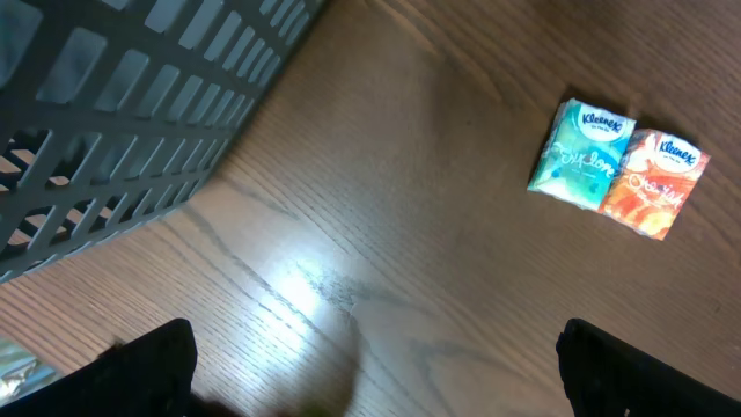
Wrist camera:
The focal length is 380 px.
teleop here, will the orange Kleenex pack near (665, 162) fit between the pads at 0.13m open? Yes.
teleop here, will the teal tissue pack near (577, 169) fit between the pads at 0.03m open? No.
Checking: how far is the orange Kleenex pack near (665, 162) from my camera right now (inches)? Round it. 11in.
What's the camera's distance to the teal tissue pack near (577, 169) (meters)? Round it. 0.28m.
